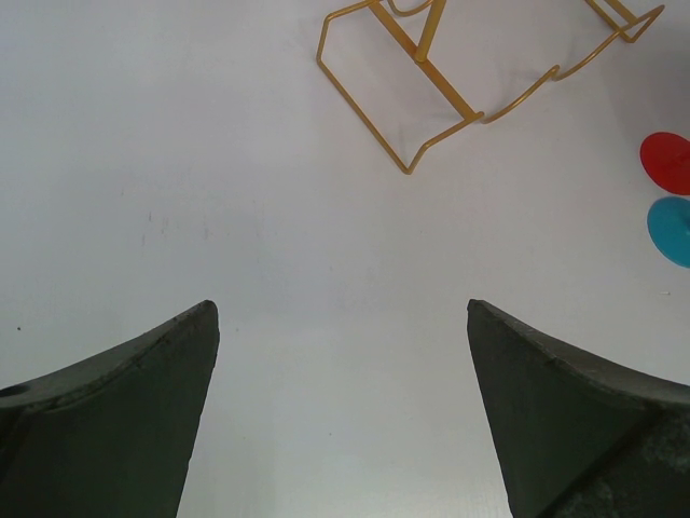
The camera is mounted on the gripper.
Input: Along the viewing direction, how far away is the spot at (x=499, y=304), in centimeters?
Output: 35.4 cm
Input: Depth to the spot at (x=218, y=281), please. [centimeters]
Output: 32.9 cm
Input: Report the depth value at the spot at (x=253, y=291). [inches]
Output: 13.0 in
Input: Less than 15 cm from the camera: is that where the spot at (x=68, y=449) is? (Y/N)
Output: Y
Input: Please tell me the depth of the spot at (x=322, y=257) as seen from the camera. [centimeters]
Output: 34.6 cm
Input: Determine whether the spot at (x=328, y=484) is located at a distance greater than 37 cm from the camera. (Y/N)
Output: N
